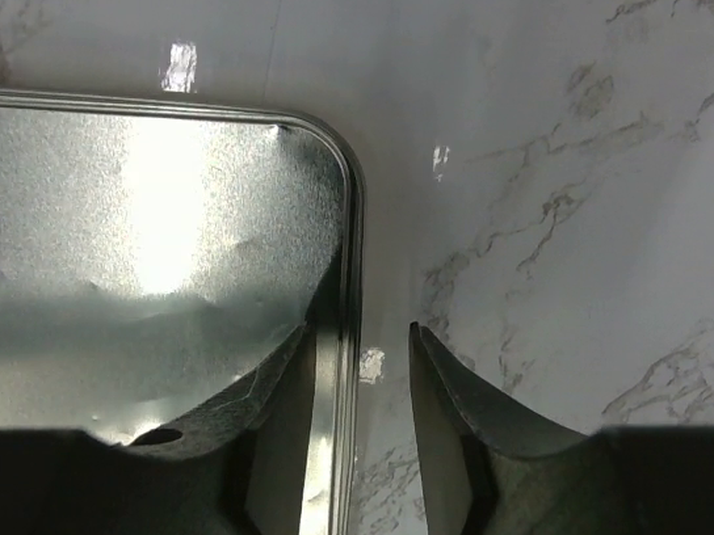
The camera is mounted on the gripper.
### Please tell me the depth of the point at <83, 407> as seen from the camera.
16.1 cm or so.

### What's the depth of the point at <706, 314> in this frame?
The point at <706, 314> sits about 15.3 cm away.

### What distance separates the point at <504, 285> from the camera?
It's 14.9 cm away.

